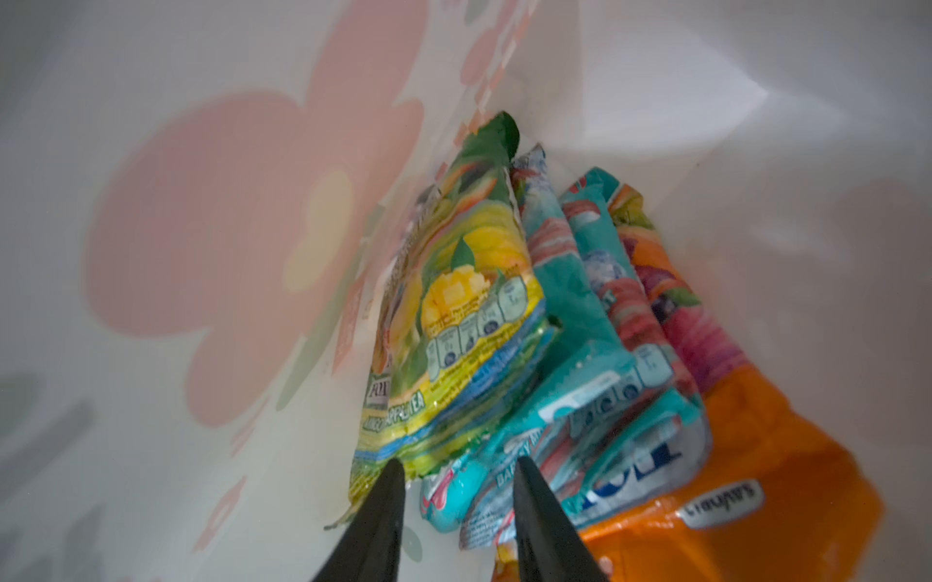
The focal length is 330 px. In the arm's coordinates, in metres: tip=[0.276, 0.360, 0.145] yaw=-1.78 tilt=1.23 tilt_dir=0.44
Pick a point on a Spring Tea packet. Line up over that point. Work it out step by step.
Spring Tea packet: pixel (467, 332)
Where the gripper would land: (558, 465)
Offset right in the image ≈ 0.008 m, ignoring height (the point only appears left of the landing spot because of the viewpoint)
Offset up in the image ≈ 0.038 m
Image right, in the arm's axes = (cos(yaw), sin(yaw)) = (cos(-1.78), sin(-1.78)) = (-0.208, -0.978)
Image up, in the arm's axes = (-sin(yaw), cos(yaw)) = (0.978, -0.208)
Move = offset right × image right + offset up × image up = 0.008 × (-0.208, -0.978) + 0.038 × (0.978, -0.208) = (0.035, -0.016) m
Goal = tip + move = (0.276, 0.360) + (0.035, -0.016) = (0.311, 0.344) m
Distance to move = √(0.035² + (-0.016)²) = 0.038 m
Lined up before moving (within 0.02 m)? 0.038 ≥ 0.02, so no
